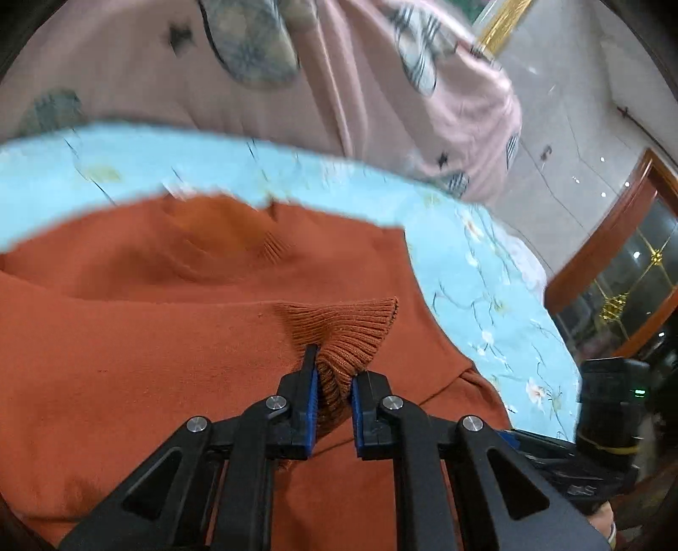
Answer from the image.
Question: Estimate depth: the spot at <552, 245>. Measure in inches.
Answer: 52.8 in.

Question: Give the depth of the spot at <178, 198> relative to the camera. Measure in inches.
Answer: 8.2 in.

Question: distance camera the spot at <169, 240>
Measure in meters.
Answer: 0.187 m.

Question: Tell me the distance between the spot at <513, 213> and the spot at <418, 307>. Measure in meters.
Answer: 1.381 m.

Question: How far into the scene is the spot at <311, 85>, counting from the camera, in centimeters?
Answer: 29.6 cm.

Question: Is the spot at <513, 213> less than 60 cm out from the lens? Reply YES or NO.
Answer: NO.

